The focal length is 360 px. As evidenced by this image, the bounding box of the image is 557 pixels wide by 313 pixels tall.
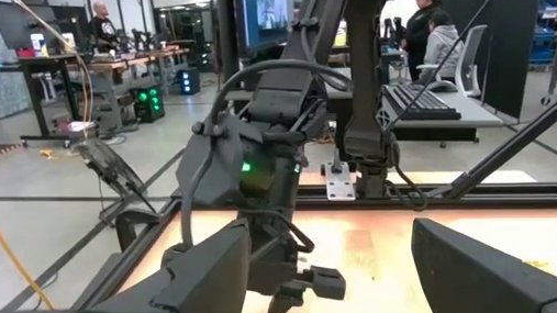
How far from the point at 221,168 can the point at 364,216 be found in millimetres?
390

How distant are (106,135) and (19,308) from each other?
2916mm

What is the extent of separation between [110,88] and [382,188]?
14.320ft

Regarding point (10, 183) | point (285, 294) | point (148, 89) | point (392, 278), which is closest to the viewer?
point (285, 294)

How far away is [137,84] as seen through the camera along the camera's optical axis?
4.970 m

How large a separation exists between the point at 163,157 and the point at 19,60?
1.796 meters

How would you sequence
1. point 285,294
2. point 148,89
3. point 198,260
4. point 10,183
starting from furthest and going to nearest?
point 148,89, point 10,183, point 285,294, point 198,260

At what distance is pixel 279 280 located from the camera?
300 millimetres

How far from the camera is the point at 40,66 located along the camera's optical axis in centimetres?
381.5

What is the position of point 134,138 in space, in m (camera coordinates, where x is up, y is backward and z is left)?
(0.197, -4.146, 1.639)

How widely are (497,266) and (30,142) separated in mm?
4990

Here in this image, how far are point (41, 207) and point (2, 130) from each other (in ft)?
8.639

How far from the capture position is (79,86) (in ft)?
13.988

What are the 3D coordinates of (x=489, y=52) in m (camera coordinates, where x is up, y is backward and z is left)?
(1.134, -3.771, -2.294)

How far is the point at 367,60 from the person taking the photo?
1.728 ft

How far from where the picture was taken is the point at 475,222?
574mm

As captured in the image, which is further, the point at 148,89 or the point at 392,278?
the point at 148,89

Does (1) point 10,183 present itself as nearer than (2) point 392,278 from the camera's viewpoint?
No

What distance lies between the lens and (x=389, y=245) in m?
0.530

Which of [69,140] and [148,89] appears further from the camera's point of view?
[148,89]

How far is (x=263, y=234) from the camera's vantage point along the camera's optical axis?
32.2cm

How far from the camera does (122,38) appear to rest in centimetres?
485.4

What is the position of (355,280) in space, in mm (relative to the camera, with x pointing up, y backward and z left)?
(-164, -460, -102)
